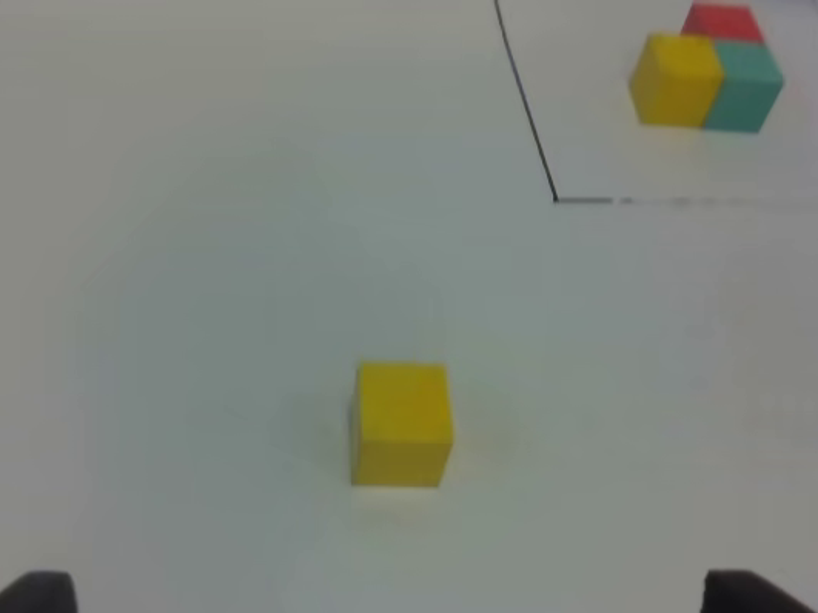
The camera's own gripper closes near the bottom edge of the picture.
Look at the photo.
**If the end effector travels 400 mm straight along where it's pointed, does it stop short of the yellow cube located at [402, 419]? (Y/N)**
N.

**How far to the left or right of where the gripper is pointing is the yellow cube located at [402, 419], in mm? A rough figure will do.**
Right by 10 mm.

